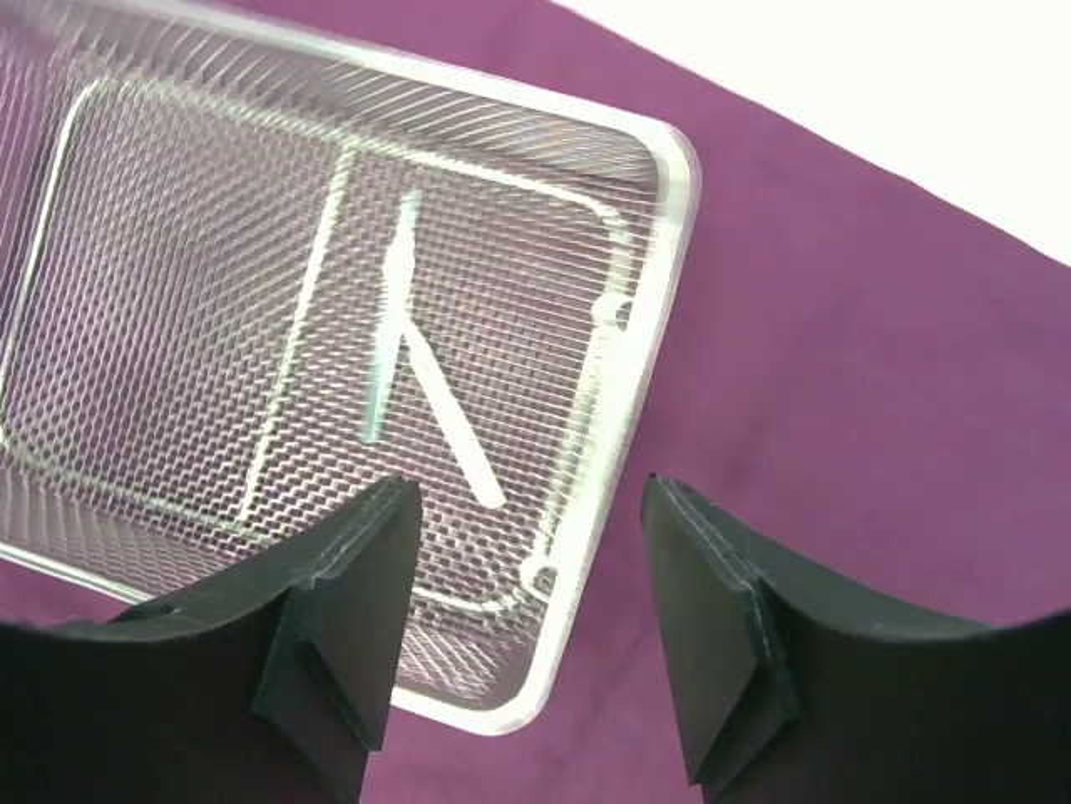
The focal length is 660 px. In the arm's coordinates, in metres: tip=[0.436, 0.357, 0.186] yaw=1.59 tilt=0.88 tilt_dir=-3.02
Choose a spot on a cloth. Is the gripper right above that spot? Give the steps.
Cloth: pixel (860, 389)
Going straight down, the gripper lands at: (567, 439)
Error right in the image ≈ 0.138 m
Error up in the image ≈ 0.024 m
Image right, in the arm's axes = (cos(yaw), sin(yaw)) = (cos(1.59), sin(1.59)) = (-0.019, 1.000)
Image up, in the arm's axes = (-sin(yaw), cos(yaw)) = (-1.000, -0.019)
Move = error right × image right + error up × image up = 0.138 × (-0.019, 1.000) + 0.024 × (-1.000, -0.019) = (-0.027, 0.138) m
Target = tip + move = (0.436, 0.357) + (-0.027, 0.138) = (0.409, 0.495) m
Distance to move = √((-0.027)² + 0.138²) = 0.141 m
Lined up (within 0.02 m)? 0.141 ≥ 0.02, so no
